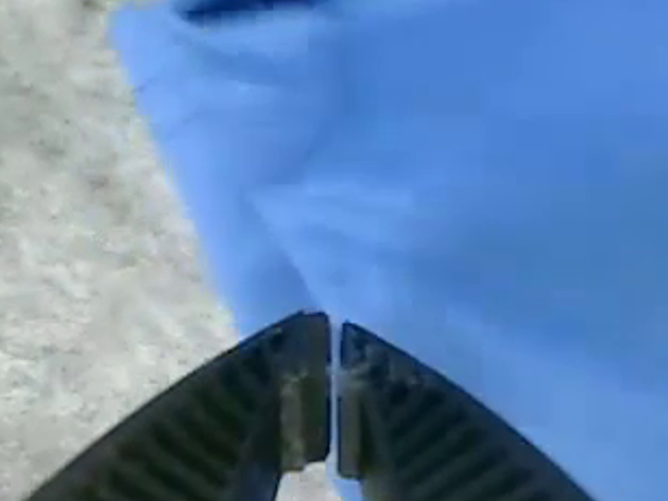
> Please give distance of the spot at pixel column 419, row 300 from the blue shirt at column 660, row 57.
62 millimeters
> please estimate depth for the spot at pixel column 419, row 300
180 millimeters
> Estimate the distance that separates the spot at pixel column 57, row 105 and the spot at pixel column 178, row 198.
27 millimeters
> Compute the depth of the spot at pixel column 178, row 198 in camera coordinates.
186 millimeters
